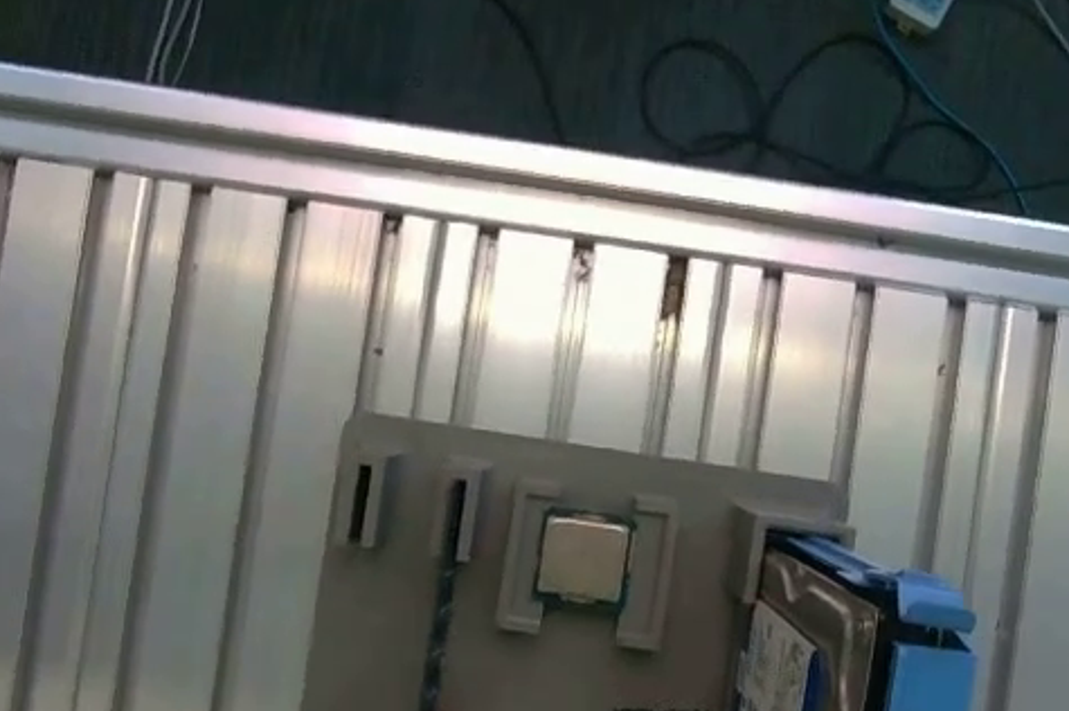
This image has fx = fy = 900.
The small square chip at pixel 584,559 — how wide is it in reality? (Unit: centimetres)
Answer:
3.2 centimetres
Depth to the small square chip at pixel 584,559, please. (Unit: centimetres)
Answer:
34.7 centimetres
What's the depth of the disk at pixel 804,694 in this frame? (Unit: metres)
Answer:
0.257 metres
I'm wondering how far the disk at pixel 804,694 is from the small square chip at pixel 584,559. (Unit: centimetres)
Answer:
11.4 centimetres
